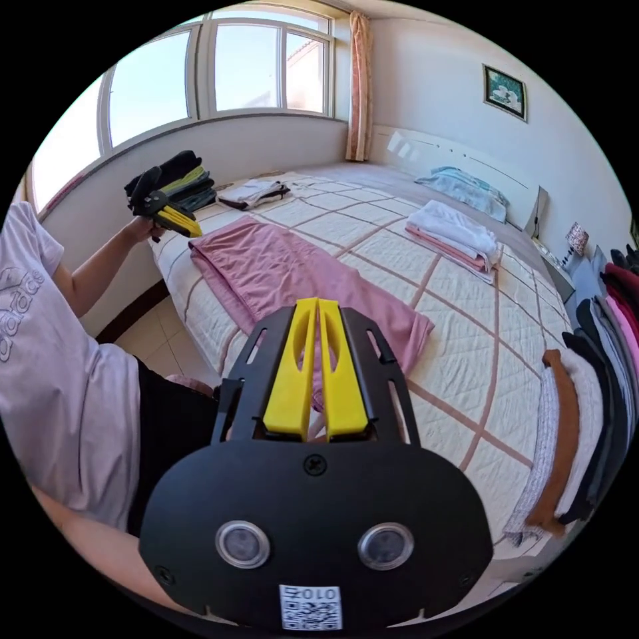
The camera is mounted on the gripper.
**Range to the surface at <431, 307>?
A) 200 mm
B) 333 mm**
B

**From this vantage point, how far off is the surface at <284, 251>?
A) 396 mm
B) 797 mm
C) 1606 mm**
A

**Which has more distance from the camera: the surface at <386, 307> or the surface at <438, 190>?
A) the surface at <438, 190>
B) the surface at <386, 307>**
A

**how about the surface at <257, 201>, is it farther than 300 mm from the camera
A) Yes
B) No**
A

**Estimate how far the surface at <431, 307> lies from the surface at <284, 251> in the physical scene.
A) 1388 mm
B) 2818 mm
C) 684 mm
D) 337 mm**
D

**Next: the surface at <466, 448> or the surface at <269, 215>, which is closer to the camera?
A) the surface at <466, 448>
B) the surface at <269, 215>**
A

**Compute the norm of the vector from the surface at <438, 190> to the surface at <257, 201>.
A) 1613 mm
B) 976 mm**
A

